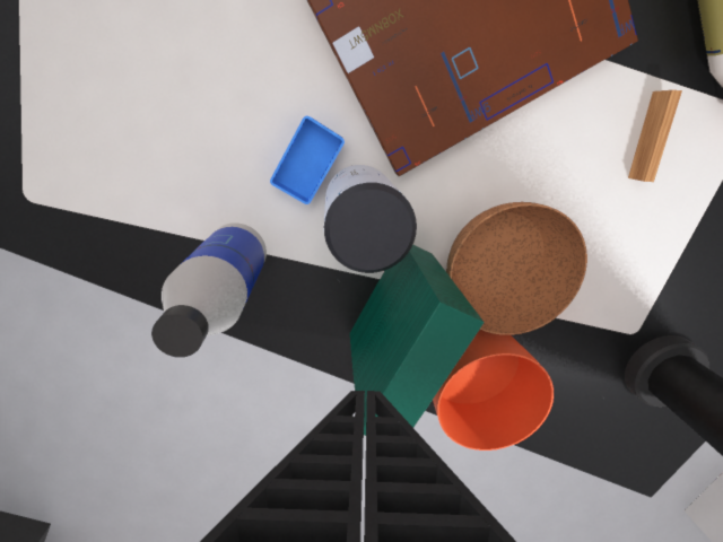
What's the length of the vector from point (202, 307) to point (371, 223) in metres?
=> 0.12
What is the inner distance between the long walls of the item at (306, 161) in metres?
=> 0.04
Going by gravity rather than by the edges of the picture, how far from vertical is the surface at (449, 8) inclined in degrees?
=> 90
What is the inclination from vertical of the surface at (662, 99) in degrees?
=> 1
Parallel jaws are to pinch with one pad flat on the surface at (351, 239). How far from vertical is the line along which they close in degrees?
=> 0
